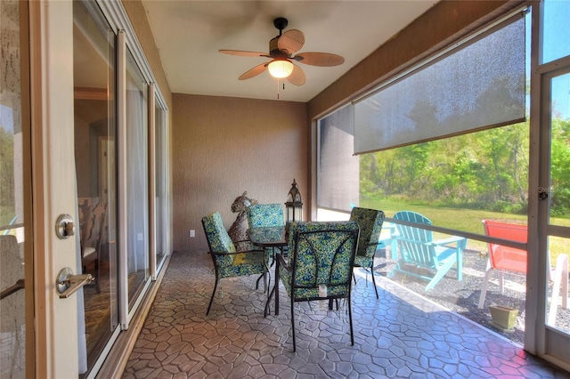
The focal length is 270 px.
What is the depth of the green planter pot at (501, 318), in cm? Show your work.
Endpoints: (490, 312), (518, 312)
Actual size ≈ 23.5 cm
Apparent size = 518 - 490 = 28 px
Distance = focal length · actual size / apparent size = 270 · 23.5 / 28 = 226.6 cm
